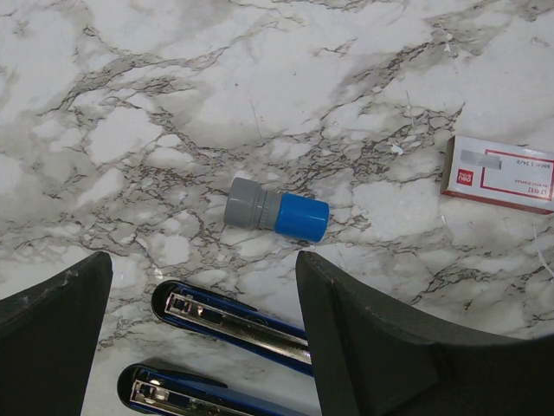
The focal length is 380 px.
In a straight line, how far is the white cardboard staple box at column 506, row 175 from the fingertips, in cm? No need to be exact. about 22 cm
